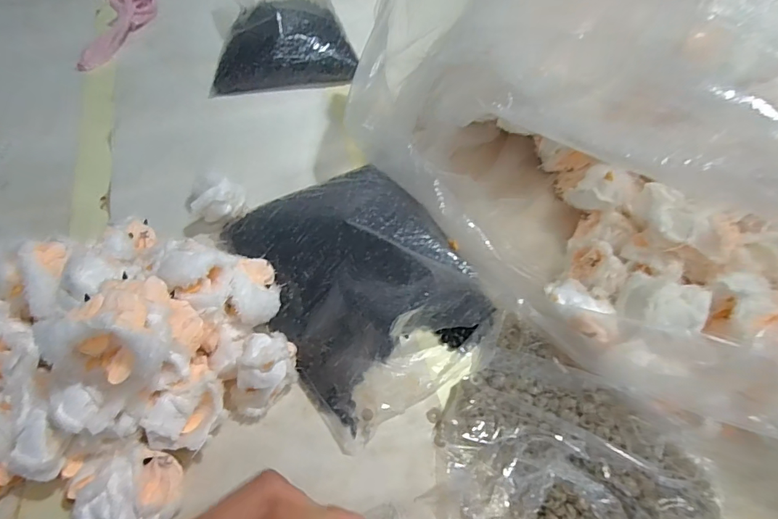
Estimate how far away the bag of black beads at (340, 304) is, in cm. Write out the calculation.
Edges: (232, 222), (367, 439)
Real size ~ 22.1 cm
Size in pixels = sqrt((367 - 232)**2 + (439 - 222)**2) = 256 px
Focal length ~ 440 px
Depth = focal length * real size / size in pixels = 440 * 22.1 / 256 = 38.0 cm
